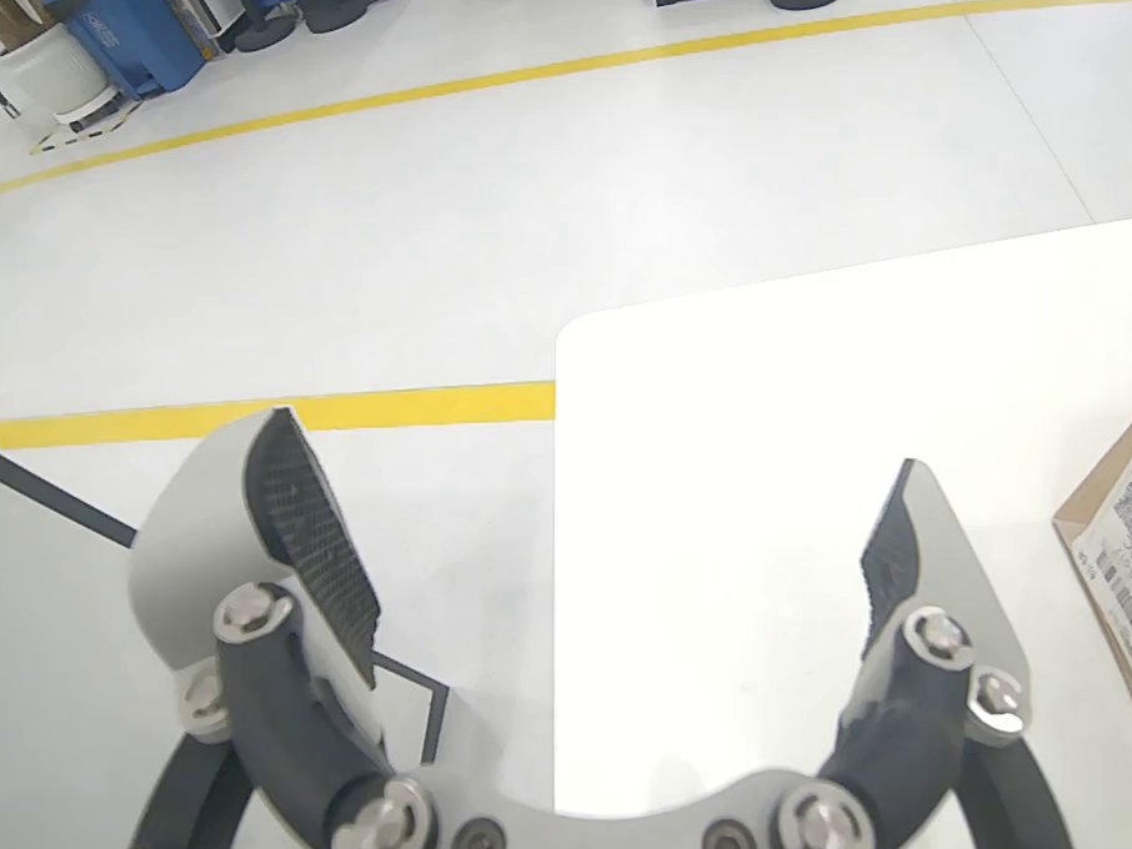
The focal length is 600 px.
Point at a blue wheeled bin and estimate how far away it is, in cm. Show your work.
Pixel: (123, 21)
Edge pixels: (85, 49), (170, 1)
Size in pixels = √((170 − 85)² + (49 − 1)²) = 98 px
Physical size ≈ 41.5 cm
Depth = focal length × physical size / size in pixels = 600 × 41.5 / 98 = 254.1 cm
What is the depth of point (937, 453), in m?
0.375
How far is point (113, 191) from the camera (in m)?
2.172
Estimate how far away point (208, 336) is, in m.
1.564
